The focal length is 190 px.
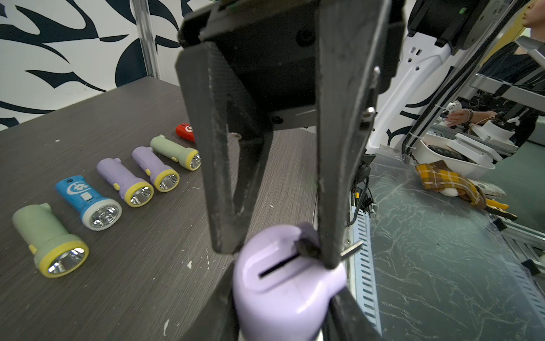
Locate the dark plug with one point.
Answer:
(306, 248)

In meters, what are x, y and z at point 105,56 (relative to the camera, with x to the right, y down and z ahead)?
(-0.555, -0.324, 0.613)

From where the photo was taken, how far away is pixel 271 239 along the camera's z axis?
0.07 meters

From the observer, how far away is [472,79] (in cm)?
52.8

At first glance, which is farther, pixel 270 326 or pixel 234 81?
pixel 234 81

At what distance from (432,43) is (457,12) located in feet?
0.13

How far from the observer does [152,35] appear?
2.334 feet

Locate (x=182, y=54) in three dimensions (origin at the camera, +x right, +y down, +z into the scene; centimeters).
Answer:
(-4.1, -4.3, 8.1)

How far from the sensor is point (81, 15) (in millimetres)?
524

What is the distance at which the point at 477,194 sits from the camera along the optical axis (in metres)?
0.56

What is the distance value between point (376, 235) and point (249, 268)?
1.471ft

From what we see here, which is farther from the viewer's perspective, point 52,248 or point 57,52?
point 57,52

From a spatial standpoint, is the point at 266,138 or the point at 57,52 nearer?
the point at 266,138

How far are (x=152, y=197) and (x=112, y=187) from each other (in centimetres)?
8.2

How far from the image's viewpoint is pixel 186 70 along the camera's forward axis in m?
0.08

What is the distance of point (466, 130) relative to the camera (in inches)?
39.73

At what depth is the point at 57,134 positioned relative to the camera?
44.6cm

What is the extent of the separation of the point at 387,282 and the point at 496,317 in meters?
0.21
